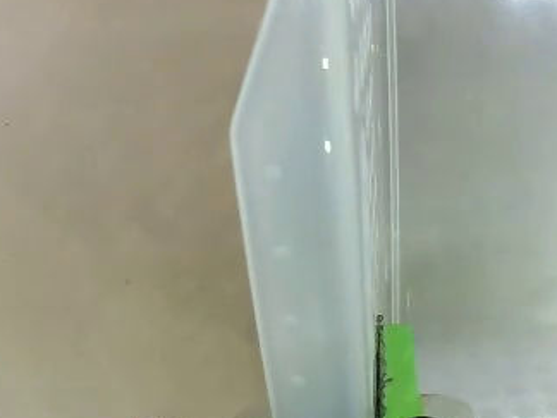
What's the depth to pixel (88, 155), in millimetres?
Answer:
In this image, the depth of pixel (88, 155) is roughly 166 millimetres.
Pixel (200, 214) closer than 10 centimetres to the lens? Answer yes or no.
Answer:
No
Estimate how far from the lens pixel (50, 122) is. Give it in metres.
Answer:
The z-distance from the camera to pixel (50, 122) is 0.163 metres.
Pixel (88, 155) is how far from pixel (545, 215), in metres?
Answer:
The vector from pixel (545, 215) to pixel (88, 155) has a length of 0.130 metres.
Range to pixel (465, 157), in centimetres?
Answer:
Pixel (465, 157) lies at roughly 16.3 centimetres from the camera.
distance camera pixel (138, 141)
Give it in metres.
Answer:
The range from the camera to pixel (138, 141) is 0.164 metres.
